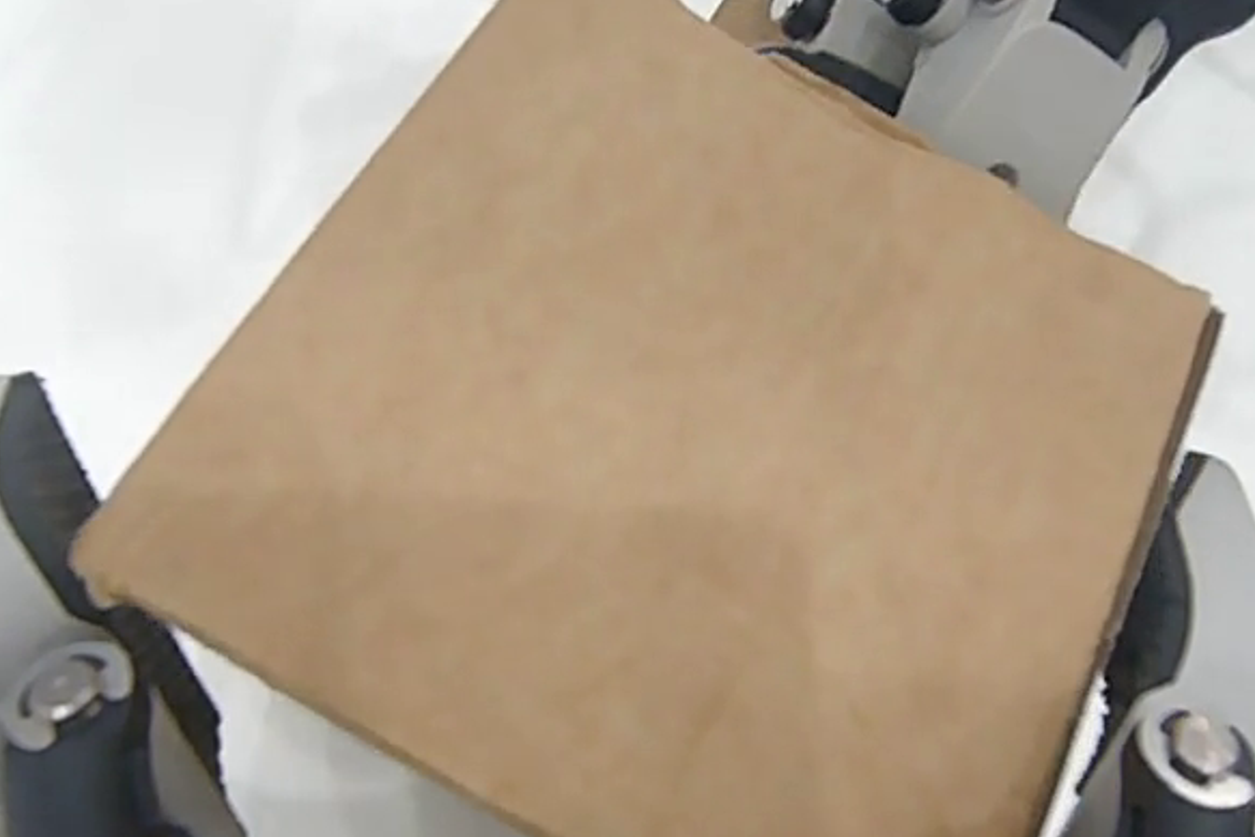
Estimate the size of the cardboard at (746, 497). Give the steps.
Actual size ≈ 7.9 cm
Edge pixels: (303, 248), (1087, 689)
Size in the image = √((1087 - 303)² + (689 - 248)²) = 900 px
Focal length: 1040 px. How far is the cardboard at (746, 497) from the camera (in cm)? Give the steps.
Depth = focal length × actual size / size in the image = 1040 × 7.9 / 900 = 9.1 cm
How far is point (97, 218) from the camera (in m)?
0.17
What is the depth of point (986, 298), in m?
0.10
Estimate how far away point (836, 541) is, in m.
0.09
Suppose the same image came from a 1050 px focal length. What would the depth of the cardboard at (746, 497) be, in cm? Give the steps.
Depth = focal length × actual size / size in the image = 1050 × 7.9 / 900 = 9.2 cm
